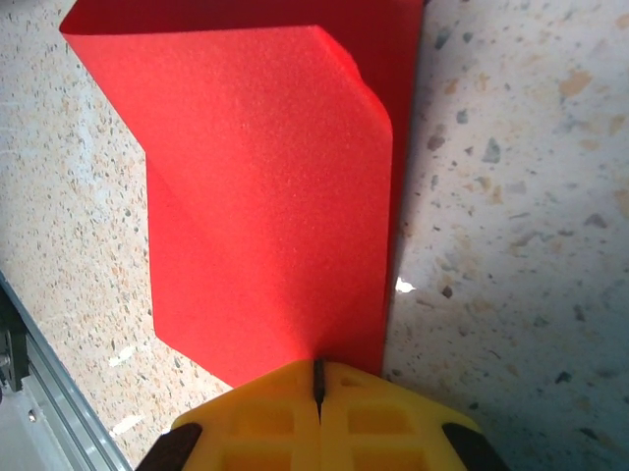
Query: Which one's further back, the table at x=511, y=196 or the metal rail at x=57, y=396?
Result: metal rail
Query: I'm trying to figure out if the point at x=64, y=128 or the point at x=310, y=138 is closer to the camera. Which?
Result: point at x=310, y=138
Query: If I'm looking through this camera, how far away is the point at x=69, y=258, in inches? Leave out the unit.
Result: 7.9
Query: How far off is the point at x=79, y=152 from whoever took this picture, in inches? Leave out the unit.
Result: 6.6
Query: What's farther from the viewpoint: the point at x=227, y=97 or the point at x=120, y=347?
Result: point at x=120, y=347
